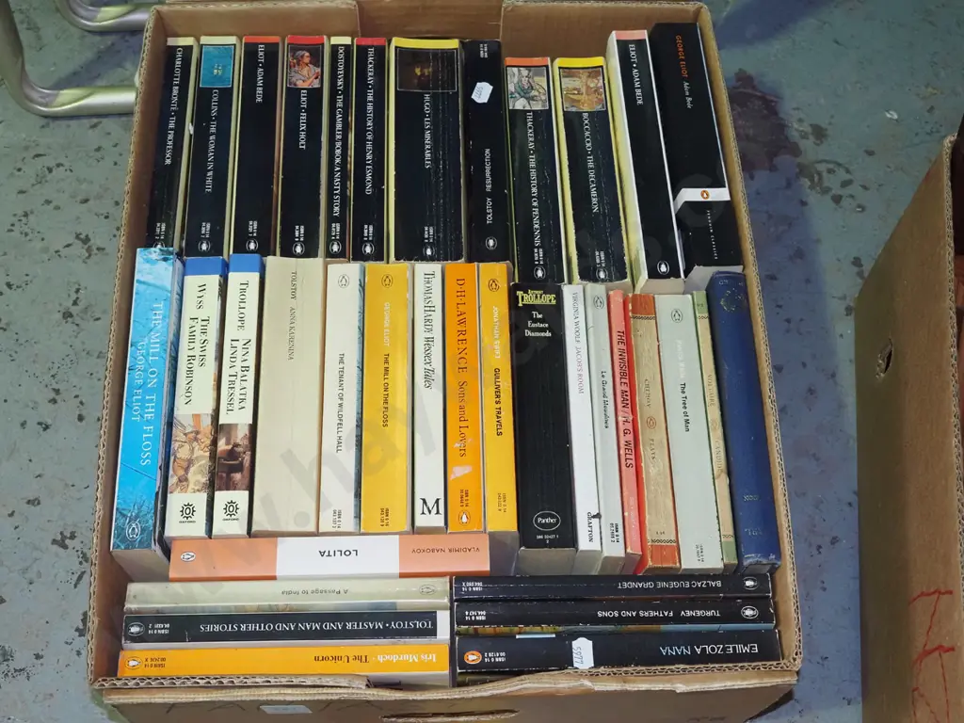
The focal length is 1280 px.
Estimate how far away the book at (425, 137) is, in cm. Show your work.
Edges: (427, 39), (425, 260)
Real size ~ 15.8 cm
Size in pixels = sqrt((427 - 425)**2 + (260 - 39)**2) = 221 px
Depth = focal length * real size / size in pixels = 1280 * 15.8 / 221 = 91.5 cm
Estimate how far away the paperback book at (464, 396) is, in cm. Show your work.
Edges: (460, 263), (465, 532)
Real size ~ 17.6 cm
Size in pixels = sqrt((465 - 460)**2 + (532 - 263)**2) = 269 px
Depth = focal length * real size / size in pixels = 1280 * 17.6 / 269 = 83.7 cm
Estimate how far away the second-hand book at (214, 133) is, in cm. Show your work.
Edges: (218, 36), (204, 256)
Real size ~ 15.7 cm
Size in pixels = sqrt((218 - 204)**2 + (256 - 36)**2) = 220 px
Depth = focal length * real size / size in pixels = 1280 * 15.7 / 220 = 91.3 cm
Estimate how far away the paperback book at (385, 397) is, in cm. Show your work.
Edges: (387, 263), (385, 533)
Real size ~ 17.6 cm
Size in pixels = sqrt((387 - 385)**2 + (533 - 263)**2) = 270 px
Depth = focal length * real size / size in pixels = 1280 * 17.6 / 270 = 83.4 cm
